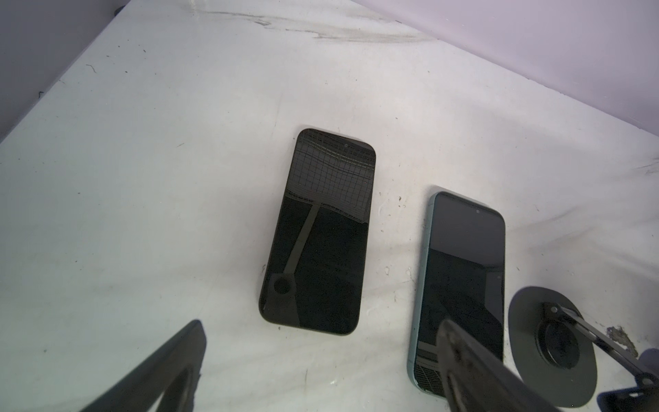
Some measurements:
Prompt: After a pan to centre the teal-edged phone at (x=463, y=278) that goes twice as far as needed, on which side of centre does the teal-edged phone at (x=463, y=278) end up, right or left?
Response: Left.

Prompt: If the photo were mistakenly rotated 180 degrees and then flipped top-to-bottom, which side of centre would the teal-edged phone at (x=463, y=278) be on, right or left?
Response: Left.

